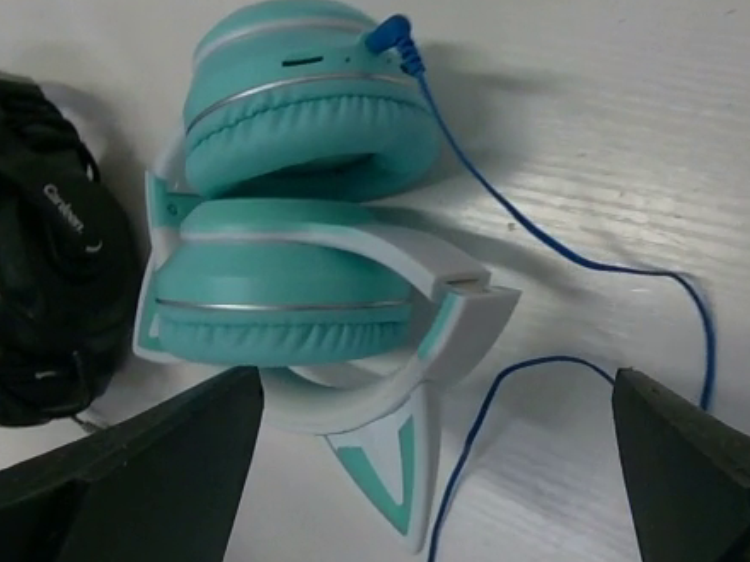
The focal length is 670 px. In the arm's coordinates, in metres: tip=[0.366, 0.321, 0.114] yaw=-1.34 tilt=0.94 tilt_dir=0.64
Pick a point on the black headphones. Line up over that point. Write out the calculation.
Black headphones: at (19, 258)
Going straight down, the gripper lands at: (574, 347)
Offset right in the image ~ -0.215 m
Offset up in the image ~ 0.032 m
Image right, in the arm's axes = (cos(yaw), sin(yaw)) = (cos(-1.34), sin(-1.34)) = (0.229, -0.973)
Image up, in the arm's axes = (-sin(yaw), cos(yaw)) = (0.973, 0.229)
Move = offset right * image right + offset up * image up = -0.215 * (0.229, -0.973) + 0.032 * (0.973, 0.229) = (-0.018, 0.217) m
Target = tip + move = (0.366, 0.321) + (-0.018, 0.217) = (0.348, 0.538) m
Length of the move = sqrt((-0.018)**2 + 0.217**2) = 0.218 m
Lined up before moving (within 0.02 m)? 0.218 >= 0.02, so no
